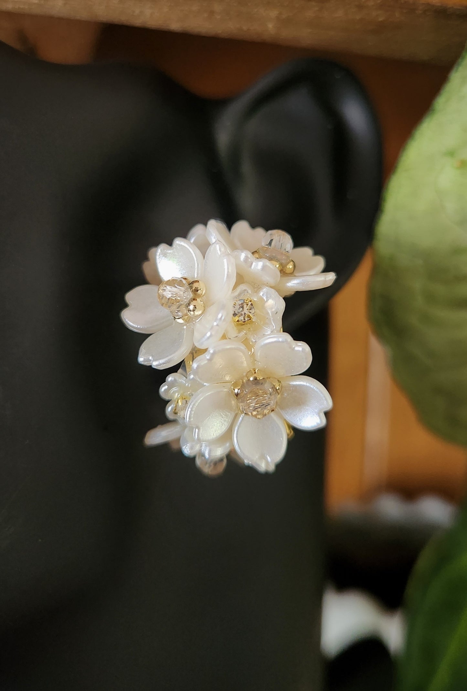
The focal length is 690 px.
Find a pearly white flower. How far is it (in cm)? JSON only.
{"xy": [255, 398], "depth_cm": 10.2}
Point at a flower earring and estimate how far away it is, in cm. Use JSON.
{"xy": [229, 344], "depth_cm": 9.9}
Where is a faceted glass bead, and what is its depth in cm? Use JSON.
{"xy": [175, 296], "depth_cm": 10.4}
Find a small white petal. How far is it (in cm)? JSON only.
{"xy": [260, 441], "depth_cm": 10.5}
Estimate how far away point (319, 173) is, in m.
0.123
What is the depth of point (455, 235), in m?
0.124
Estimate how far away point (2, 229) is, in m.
0.105
